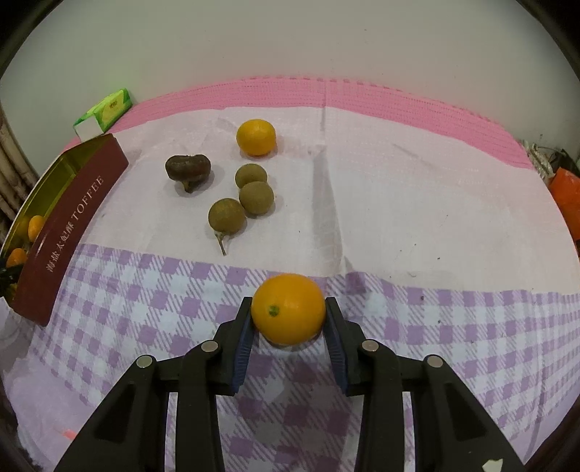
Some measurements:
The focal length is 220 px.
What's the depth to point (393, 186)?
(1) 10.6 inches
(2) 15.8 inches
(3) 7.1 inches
3
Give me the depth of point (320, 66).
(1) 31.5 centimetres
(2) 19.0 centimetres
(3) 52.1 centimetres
1
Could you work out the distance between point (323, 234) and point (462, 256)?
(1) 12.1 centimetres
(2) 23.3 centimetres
1
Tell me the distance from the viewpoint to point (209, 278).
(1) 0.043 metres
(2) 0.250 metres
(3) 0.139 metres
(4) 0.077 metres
3
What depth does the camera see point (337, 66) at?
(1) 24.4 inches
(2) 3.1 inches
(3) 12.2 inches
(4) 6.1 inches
3
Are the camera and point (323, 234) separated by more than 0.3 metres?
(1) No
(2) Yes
1
